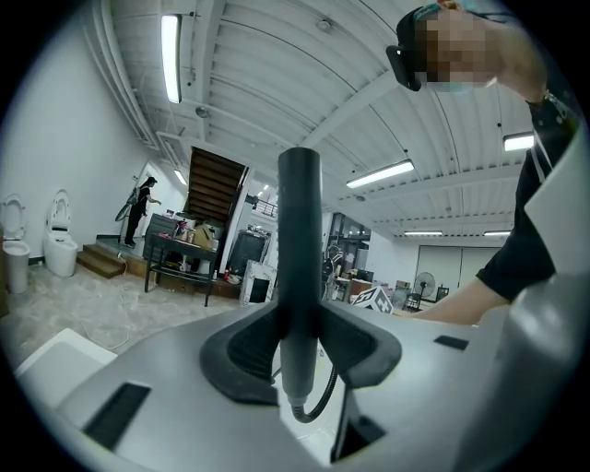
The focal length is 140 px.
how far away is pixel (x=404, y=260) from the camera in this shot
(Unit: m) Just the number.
4.86

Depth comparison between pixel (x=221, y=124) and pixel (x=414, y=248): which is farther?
pixel (x=414, y=248)

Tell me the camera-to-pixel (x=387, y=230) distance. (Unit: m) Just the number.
4.95

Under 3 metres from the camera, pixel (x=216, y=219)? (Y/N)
N.

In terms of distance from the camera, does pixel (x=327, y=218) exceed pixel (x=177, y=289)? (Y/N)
Y.

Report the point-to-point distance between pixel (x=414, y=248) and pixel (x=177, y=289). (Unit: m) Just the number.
7.40

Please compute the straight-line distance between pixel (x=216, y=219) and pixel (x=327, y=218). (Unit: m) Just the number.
5.11

